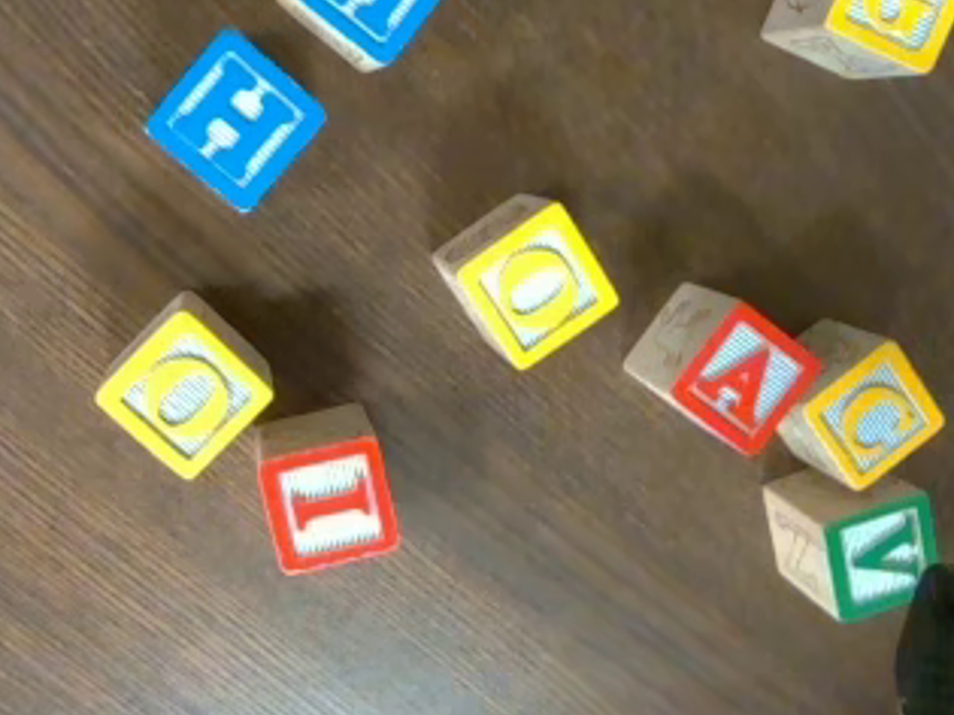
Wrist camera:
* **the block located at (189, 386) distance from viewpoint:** 229 millimeters.
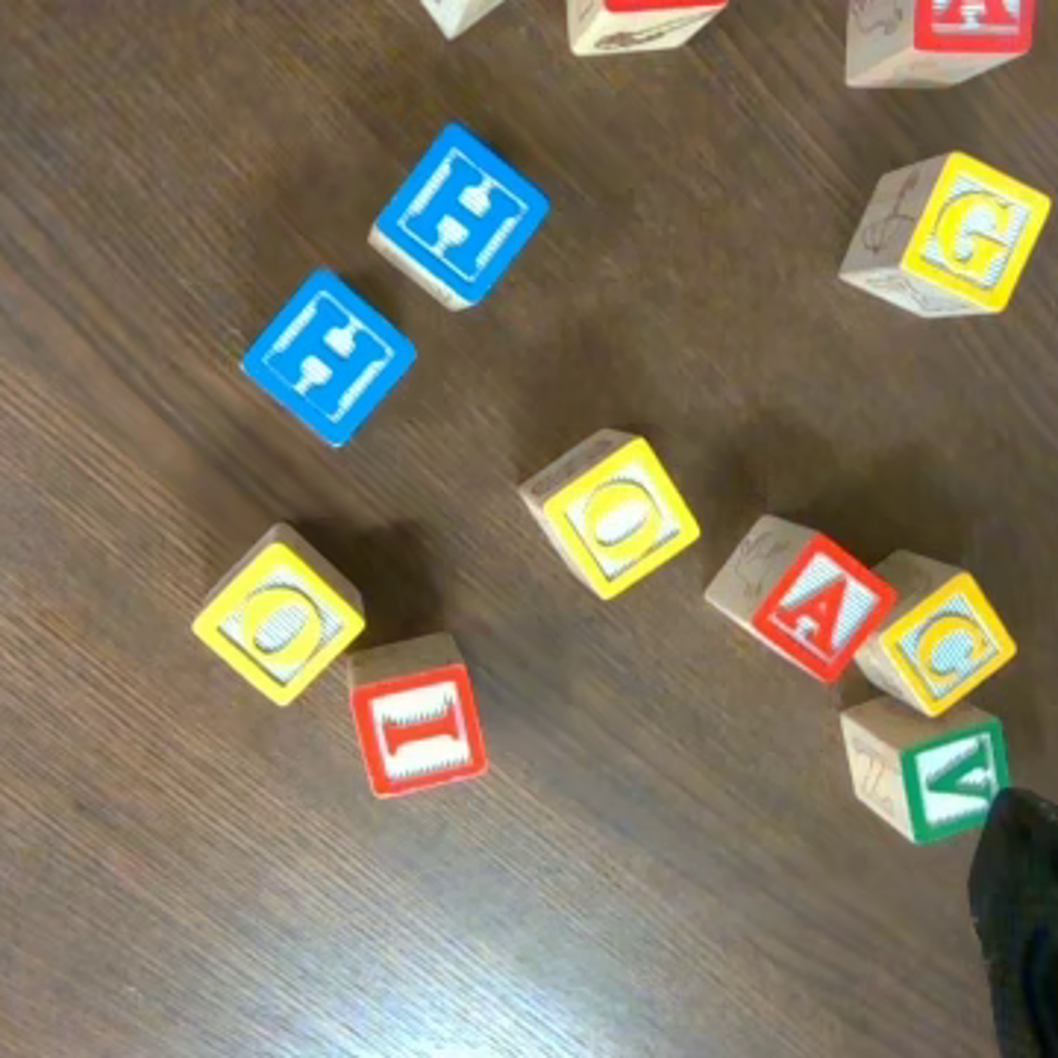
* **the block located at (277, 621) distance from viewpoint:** 229 millimeters.
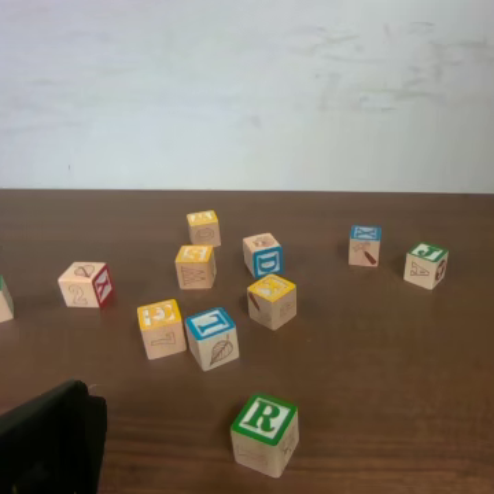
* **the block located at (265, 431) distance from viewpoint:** 251 millimeters.
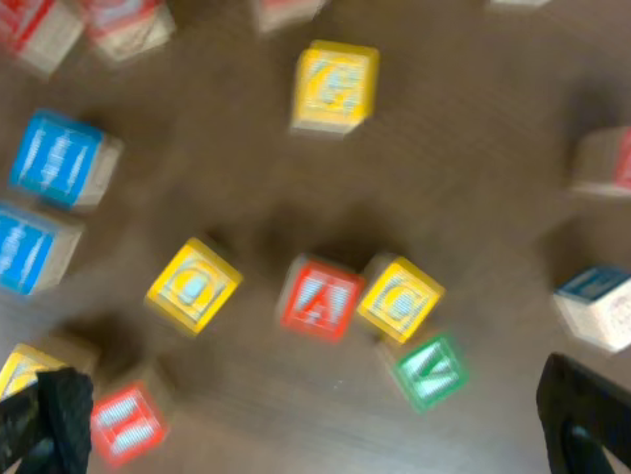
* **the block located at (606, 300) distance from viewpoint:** 214 millimeters.
